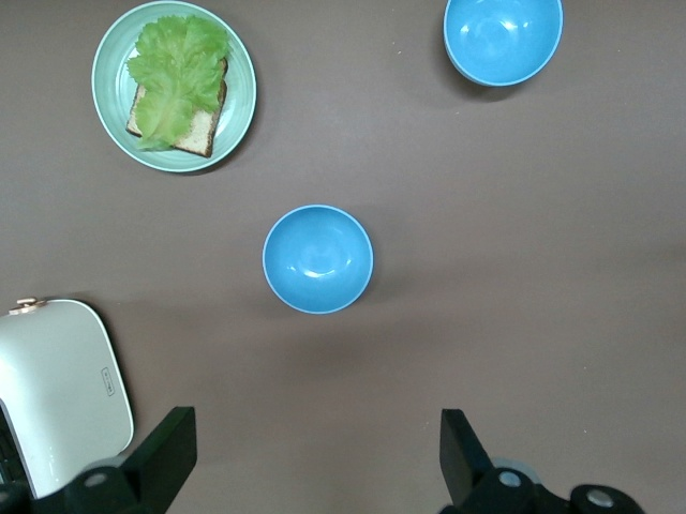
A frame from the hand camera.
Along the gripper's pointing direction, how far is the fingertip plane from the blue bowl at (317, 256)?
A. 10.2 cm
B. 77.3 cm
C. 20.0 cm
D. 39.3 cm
D

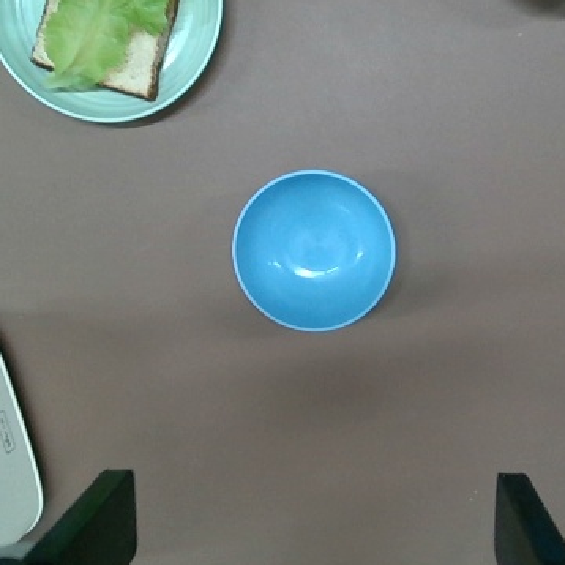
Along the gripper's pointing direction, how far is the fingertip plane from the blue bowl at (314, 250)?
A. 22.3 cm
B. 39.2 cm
B

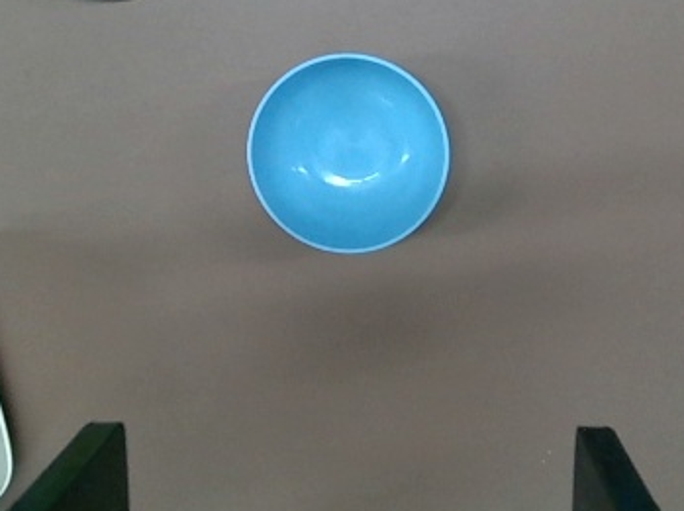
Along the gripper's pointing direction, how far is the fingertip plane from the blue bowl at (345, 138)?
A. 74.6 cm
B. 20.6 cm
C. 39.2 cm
C

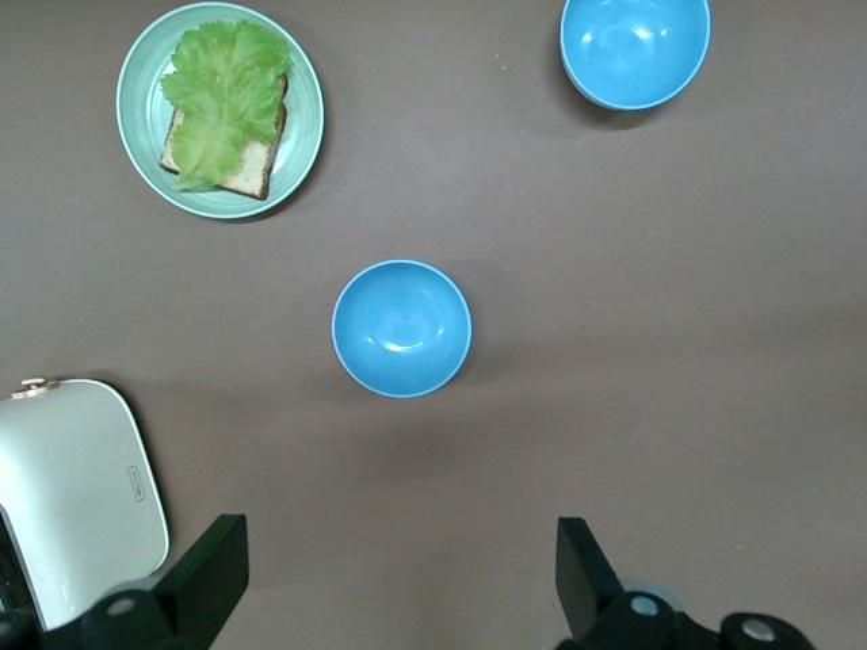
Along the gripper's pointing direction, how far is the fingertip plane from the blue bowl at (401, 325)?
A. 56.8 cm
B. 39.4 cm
B

